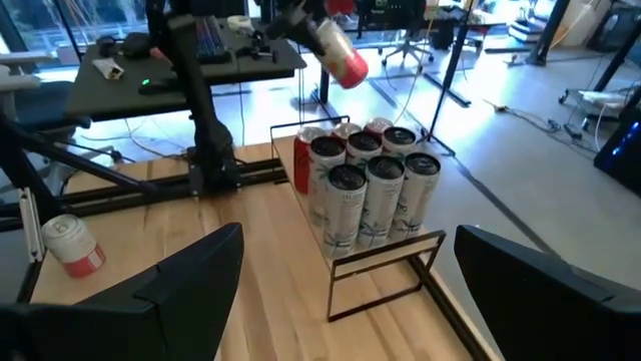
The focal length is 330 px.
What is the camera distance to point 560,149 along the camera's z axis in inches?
105.61

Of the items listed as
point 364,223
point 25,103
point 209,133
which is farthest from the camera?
point 25,103

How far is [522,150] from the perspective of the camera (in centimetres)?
264.4

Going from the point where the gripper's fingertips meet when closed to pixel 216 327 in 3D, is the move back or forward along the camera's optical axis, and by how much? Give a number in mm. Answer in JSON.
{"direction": "back", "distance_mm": 25}

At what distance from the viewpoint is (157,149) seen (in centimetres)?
231.1

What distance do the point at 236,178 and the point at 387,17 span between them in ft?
6.717

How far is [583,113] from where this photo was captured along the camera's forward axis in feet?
10.215

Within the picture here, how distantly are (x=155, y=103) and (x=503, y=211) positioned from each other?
6.697ft

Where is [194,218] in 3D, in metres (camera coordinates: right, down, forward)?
(-0.315, 0.089, 0.771)

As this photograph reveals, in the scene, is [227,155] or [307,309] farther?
[227,155]

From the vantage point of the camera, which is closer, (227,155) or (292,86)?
(227,155)

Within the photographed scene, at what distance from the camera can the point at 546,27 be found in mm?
4049

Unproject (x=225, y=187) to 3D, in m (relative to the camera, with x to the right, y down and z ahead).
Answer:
(-0.261, 0.016, 0.837)

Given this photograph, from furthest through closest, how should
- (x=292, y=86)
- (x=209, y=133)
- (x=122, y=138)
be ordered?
1. (x=292, y=86)
2. (x=122, y=138)
3. (x=209, y=133)

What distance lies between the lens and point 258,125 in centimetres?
271.0

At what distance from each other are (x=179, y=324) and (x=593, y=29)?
6270 mm

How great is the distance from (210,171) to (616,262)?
2239mm

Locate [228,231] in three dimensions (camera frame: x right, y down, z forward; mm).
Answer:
(-29, 15, 97)

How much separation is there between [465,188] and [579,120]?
5.731 ft

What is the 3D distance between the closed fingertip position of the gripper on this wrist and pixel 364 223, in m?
0.415

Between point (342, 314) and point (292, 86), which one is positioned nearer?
point (342, 314)

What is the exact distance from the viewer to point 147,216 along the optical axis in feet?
2.517

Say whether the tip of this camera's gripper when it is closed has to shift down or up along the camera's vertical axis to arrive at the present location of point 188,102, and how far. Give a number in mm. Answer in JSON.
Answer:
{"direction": "up", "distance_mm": 185}

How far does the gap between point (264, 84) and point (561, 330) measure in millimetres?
3479

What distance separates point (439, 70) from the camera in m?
3.792

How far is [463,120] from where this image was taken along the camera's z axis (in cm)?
297.3

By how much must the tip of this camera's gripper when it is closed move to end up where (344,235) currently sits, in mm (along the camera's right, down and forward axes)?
(15, 63, 381)
